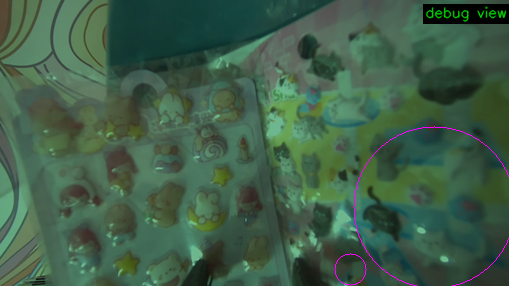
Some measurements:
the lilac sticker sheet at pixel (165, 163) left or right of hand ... Left
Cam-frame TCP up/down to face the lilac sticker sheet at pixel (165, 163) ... Up
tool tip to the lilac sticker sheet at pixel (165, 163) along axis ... 25 millimeters
